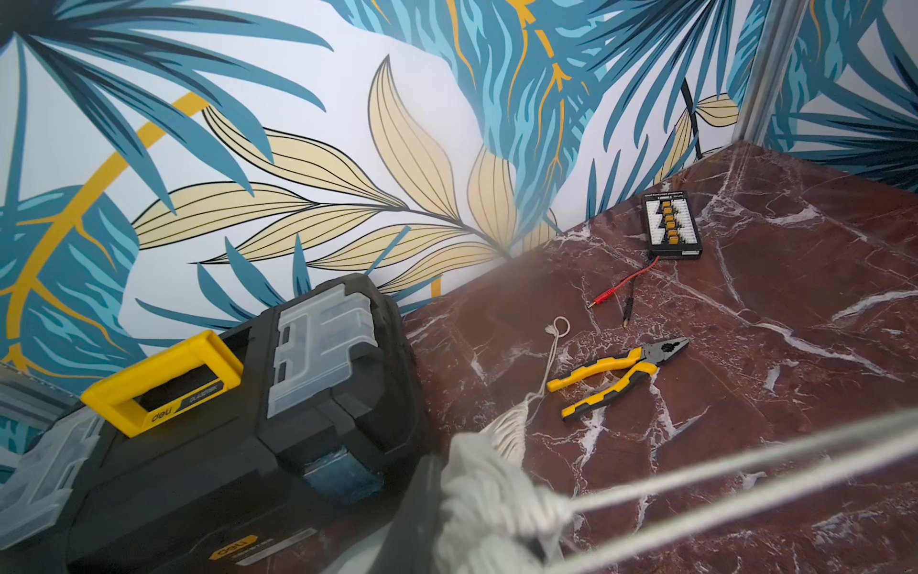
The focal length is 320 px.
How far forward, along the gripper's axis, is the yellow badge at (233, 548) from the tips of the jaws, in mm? The along-axis distance from the fingertips to the yellow badge at (233, 548) works out to 116 millimeters.
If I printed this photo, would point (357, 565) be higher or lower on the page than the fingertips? In the photo, point (357, 565) appears lower than the fingertips.
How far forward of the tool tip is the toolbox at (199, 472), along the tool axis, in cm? For the fingertips to be even with the toolbox at (199, 472), the arm must advance 11.1 centimeters.
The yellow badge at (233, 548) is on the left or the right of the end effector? Measured against the claw, the yellow badge at (233, 548) lies left.
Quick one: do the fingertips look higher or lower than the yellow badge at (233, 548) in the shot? The fingertips are higher in the shot.
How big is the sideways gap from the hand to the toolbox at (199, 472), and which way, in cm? The side-to-side move that centers the gripper on the toolbox at (199, 472) is 21.6 centimeters left.
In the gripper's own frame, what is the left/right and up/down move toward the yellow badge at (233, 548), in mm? To line the gripper up with the yellow badge at (233, 548) in its own frame, it should move 229 millimeters left and 283 millimeters down.
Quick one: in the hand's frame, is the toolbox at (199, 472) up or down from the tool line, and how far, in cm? In the gripper frame, the vertical correction needed to align with the toolbox at (199, 472) is 16.3 centimeters down.
